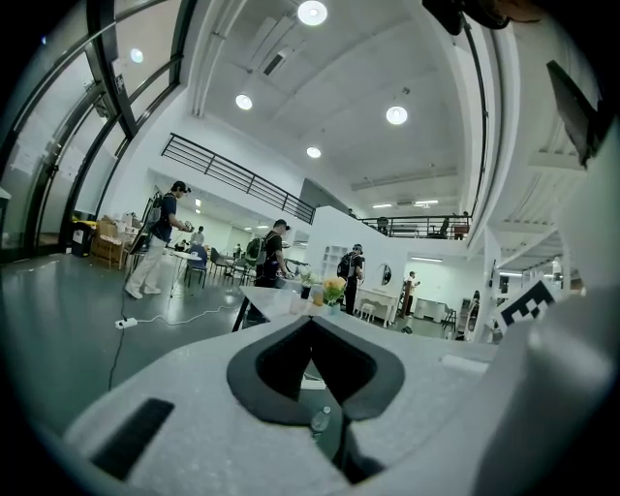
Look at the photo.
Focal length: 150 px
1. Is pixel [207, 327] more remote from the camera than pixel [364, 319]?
No
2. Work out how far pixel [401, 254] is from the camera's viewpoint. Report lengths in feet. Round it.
The camera is 12 feet from pixel [401, 254].
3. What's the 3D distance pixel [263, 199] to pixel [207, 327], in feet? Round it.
Close to 15 feet.
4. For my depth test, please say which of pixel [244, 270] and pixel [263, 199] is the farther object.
That would be pixel [263, 199].
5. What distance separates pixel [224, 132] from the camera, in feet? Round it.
That's 13 feet.
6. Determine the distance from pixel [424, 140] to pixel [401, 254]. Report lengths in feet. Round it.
Straight line: 13 feet.
